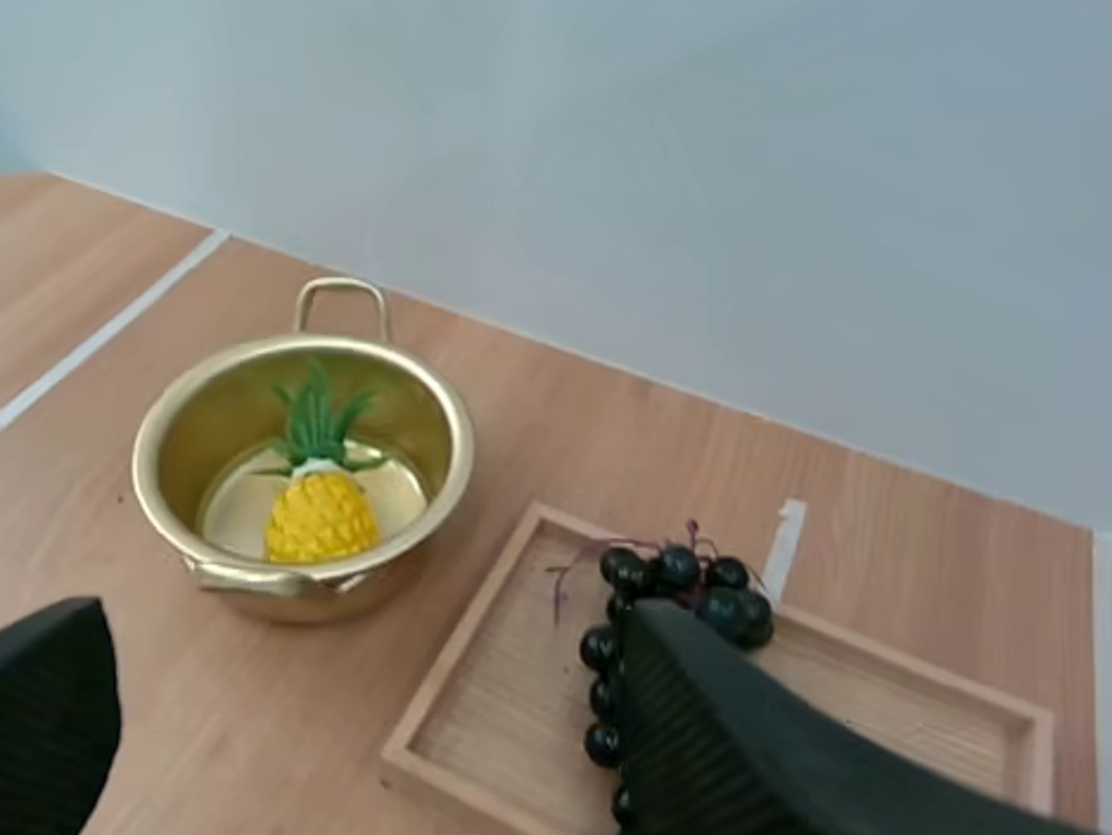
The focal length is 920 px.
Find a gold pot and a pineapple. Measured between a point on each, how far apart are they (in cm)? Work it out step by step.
Gold pot: pixel (207, 435), depth ≈ 49.9 cm
Pineapple: pixel (321, 518), depth ≈ 44.2 cm
Gap in the image plane ≈ 8.1 cm
Depth gap = 49.9 − 44.2 = 5.7 cm
Distance = √(gap in the image plane² + depth gap²) = √(8.1² + 5.7²) = 9.9 cm
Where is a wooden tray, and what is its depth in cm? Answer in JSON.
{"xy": [484, 743], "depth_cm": 41.2}
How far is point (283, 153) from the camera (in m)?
0.627
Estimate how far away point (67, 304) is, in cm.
64.1
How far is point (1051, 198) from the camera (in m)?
0.422
